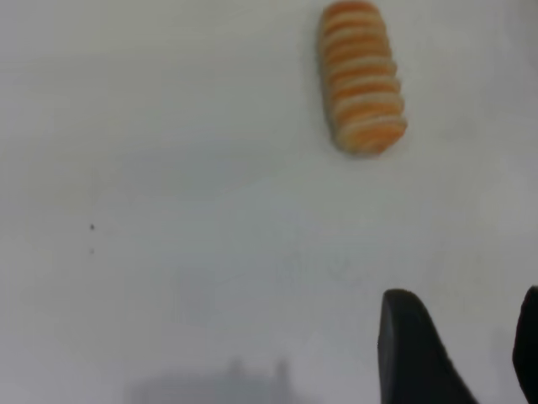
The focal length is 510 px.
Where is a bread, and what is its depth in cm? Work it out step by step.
Pixel: (361, 84)
Edge pixels: (323, 82), (395, 72)
Apparent span = √((395 - 323)² + (82 - 72)²) = 73 px
Actual span ≈ 6.2 cm
Depth = focal length · actual span / apparent span = 510 · 6.2 / 73 = 43.3 cm
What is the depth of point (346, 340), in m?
0.396
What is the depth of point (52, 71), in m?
0.454
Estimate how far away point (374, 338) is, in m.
0.399
